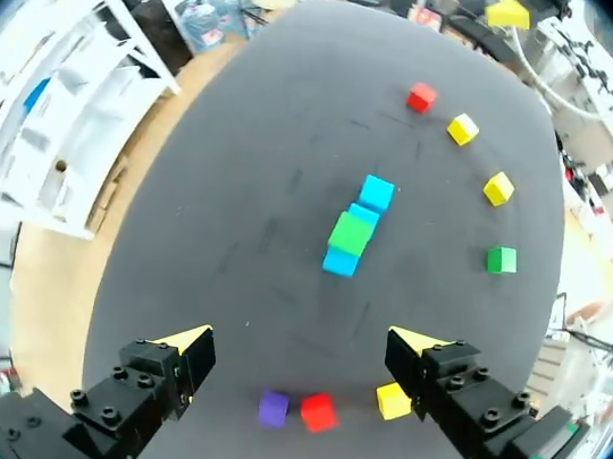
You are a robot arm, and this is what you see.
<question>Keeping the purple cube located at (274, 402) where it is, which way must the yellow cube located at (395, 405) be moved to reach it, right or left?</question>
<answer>left</answer>
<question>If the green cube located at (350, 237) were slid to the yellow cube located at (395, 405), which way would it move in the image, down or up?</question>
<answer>down</answer>
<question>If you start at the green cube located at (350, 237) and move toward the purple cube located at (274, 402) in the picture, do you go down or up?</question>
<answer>down</answer>
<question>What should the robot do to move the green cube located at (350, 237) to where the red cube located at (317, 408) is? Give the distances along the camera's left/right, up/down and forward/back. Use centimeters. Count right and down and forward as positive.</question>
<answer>(-2, 17, 0)</answer>
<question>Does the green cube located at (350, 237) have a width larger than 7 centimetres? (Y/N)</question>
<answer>N</answer>
